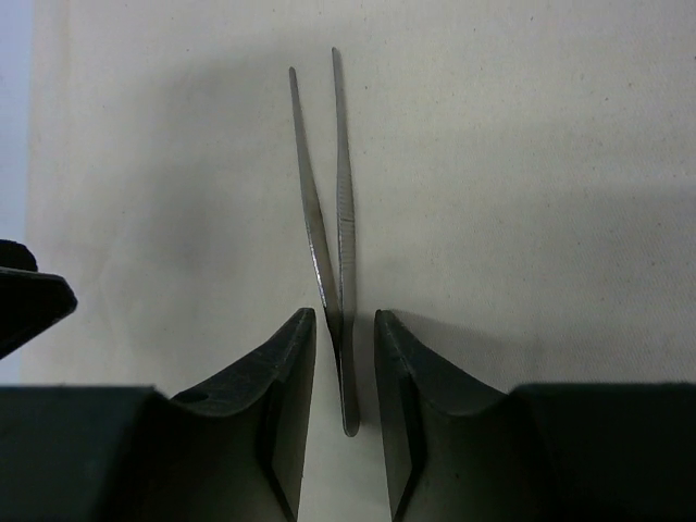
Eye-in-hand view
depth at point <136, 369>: 21.5cm
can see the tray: no
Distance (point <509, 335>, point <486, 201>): 3.9cm
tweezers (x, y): <344, 218>
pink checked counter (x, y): pink checked counter not found
